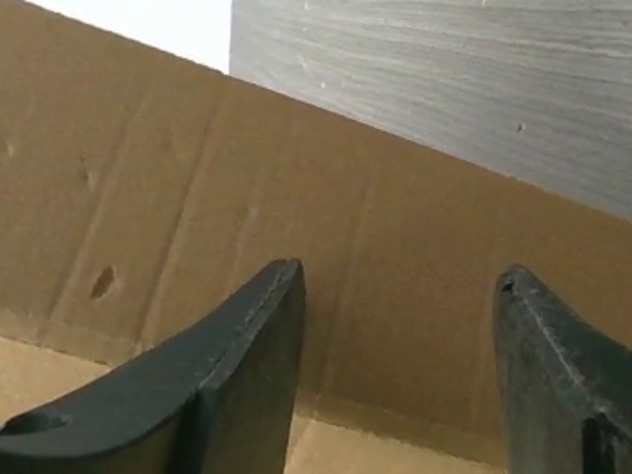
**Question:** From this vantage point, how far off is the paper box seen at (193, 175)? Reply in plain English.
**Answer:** Depth: 6.4 in.

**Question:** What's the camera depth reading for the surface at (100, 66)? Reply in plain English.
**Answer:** It's about 6.6 in away.

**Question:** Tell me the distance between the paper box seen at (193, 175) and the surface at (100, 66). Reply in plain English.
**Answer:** Somewhere around 1.2 in.

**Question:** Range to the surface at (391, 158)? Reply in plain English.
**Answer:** About 6.9 in from the camera.

